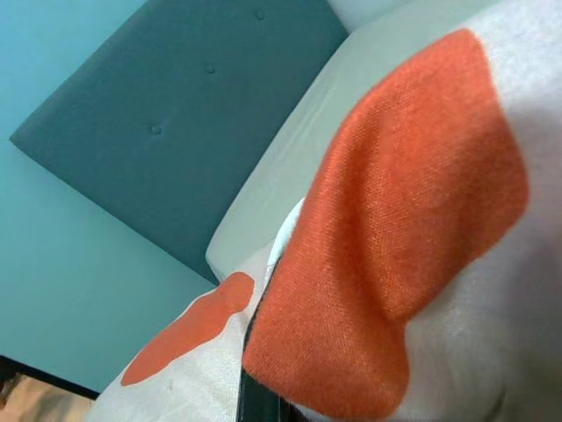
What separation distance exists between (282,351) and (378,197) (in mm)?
31

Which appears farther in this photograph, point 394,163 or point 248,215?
point 248,215

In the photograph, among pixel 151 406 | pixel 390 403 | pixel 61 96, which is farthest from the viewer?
pixel 61 96

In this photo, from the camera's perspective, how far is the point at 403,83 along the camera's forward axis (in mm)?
61

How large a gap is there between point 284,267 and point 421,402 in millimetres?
34

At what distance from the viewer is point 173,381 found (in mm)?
102

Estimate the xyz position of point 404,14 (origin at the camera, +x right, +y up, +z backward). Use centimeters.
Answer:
(32.2, 50.0, -91.9)

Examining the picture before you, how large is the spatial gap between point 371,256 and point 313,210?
13 mm

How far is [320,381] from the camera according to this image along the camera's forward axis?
0.06m

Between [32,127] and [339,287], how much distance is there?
923 millimetres

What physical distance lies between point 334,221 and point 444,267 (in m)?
0.02

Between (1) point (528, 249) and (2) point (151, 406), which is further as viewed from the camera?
(2) point (151, 406)

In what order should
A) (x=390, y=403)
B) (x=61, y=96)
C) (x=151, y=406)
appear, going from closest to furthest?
1. (x=390, y=403)
2. (x=151, y=406)
3. (x=61, y=96)

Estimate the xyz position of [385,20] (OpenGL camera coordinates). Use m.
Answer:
(0.286, 0.510, -0.969)

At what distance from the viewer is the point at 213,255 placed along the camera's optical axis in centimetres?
91.8

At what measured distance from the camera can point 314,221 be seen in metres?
0.06

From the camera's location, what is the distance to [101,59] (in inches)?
32.96

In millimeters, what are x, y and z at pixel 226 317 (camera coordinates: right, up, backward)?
(-16, -33, -109)

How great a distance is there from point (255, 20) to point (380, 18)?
13.61 inches

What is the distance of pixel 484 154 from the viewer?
2.28 inches

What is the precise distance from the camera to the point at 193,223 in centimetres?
96.5

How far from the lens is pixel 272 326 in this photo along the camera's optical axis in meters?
0.06

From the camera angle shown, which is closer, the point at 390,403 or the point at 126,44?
the point at 390,403
